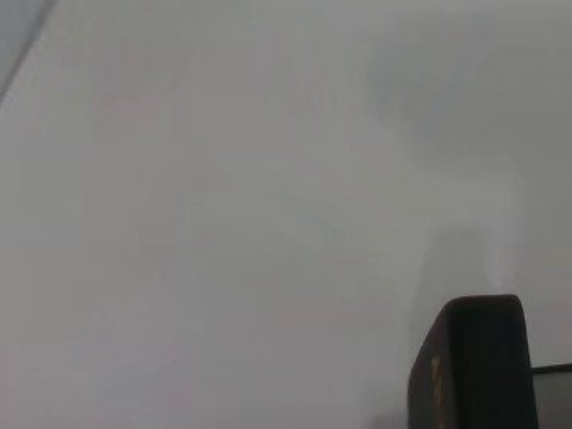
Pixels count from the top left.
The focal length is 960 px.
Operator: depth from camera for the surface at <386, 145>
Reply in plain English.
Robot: The image puts the surface at <386, 145> at a depth of 13.6 inches.
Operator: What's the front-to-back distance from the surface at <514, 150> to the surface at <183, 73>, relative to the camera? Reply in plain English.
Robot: Compared with the surface at <514, 150>, the surface at <183, 73> is farther from the lens by 2.2 inches.
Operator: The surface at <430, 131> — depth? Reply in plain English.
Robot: The camera sees the surface at <430, 131> at a depth of 13.5 inches.
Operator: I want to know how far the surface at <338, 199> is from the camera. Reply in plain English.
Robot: The surface at <338, 199> has a depth from the camera of 13.5 inches.
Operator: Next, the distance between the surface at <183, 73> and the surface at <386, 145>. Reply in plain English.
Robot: The segment joining the surface at <183, 73> and the surface at <386, 145> has a length of 3.7 inches.
